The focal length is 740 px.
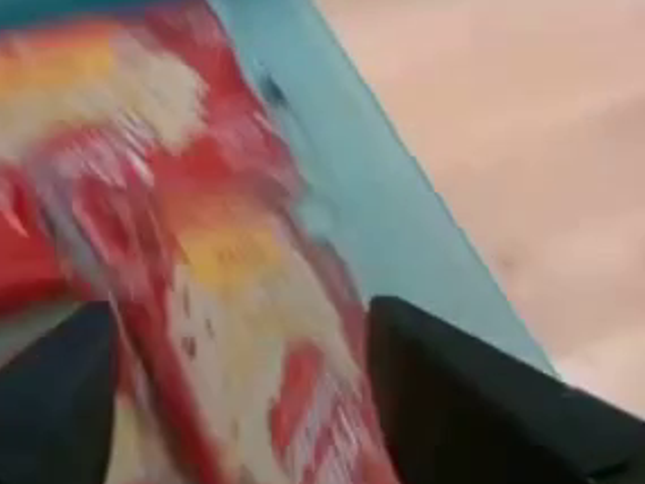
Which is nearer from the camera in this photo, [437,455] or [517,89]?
[437,455]

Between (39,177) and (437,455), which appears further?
(39,177)

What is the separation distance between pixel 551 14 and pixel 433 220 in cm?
14.1

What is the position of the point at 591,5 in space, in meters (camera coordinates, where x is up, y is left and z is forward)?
(0.119, -0.132, 0.391)

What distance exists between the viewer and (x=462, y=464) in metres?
0.082

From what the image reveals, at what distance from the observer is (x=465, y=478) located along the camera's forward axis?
8.2cm

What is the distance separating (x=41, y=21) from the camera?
0.273m

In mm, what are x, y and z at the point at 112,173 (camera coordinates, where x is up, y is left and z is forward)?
(25, 76, 255)

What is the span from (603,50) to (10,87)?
0.279 meters

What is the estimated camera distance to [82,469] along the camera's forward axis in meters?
0.075

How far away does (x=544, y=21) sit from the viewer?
37.8 centimetres

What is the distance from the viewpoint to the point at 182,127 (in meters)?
0.271

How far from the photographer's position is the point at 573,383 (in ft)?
0.975

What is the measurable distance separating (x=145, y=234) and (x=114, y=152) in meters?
0.035

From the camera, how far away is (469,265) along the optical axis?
0.308 m

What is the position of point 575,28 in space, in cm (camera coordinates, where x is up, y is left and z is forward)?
(10.5, -12.1, 38.2)

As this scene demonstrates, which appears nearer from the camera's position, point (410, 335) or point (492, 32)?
point (410, 335)

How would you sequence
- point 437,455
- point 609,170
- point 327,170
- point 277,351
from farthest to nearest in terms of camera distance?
1. point 609,170
2. point 327,170
3. point 277,351
4. point 437,455

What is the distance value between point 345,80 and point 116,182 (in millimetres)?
116

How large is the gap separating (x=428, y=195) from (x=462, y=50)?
0.084m

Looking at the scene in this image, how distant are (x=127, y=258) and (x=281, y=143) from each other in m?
0.076

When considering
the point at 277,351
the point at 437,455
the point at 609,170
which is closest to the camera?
the point at 437,455

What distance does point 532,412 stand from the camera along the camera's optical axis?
0.073m
